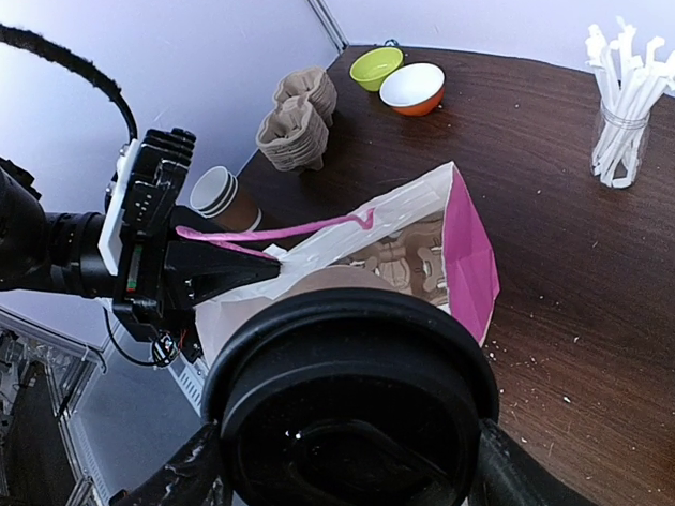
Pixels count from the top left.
How far away from the viewer does the point at x=633, y=253 sit (millimeters)? Leave out the unit.
Answer: 342
Quick sanity check: the point at x=429, y=54 more than 1300 millimetres out from the camera? Answer yes or no.
Answer: no
Can you tell if the point at x=376, y=162 is more than 1000 millimetres away from the camera? Answer yes or no.
Answer: no
Estimate the distance between the camera and the point at x=525, y=175. Use millimeters. Leave out the unit.
Answer: 461
Estimate the distance between the camera and the point at x=296, y=170. Use millimeters. Leave out the unit.
Answer: 650
